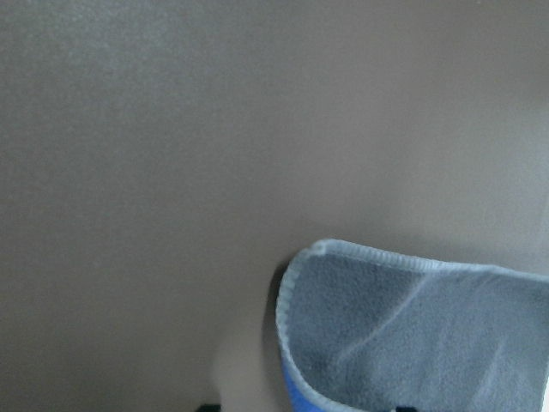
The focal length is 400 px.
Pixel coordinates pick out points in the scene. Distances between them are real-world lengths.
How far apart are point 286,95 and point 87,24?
0.236 feet

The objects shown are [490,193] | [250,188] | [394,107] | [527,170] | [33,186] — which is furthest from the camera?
[527,170]

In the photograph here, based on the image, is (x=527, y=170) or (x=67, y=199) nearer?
(x=67, y=199)

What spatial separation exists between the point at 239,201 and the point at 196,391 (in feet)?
0.229

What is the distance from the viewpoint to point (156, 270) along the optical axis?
0.132 m

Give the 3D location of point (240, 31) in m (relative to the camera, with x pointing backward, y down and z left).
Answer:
(-0.144, -0.063, 0.013)

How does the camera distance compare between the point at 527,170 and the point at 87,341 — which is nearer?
the point at 87,341

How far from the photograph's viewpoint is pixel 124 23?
0.123m

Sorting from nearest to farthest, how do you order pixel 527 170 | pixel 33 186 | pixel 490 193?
pixel 33 186 < pixel 490 193 < pixel 527 170

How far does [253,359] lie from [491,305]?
158mm

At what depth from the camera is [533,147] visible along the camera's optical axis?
10.11 inches

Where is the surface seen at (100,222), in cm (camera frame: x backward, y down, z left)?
(-12.2, 0.6, 5.4)

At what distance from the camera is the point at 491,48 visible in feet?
0.744

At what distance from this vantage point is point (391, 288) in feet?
0.578

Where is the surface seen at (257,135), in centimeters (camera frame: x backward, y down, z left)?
(-14.9, -2.6, 0.7)

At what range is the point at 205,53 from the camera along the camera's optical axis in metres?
0.137

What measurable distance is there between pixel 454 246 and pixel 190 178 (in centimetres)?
15.3

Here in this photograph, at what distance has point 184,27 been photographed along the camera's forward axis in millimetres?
133

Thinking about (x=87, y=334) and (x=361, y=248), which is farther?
(x=361, y=248)

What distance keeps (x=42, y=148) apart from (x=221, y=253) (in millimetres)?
66

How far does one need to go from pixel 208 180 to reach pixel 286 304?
56 millimetres

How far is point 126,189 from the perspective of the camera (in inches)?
4.94

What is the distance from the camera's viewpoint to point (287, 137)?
15.7 cm
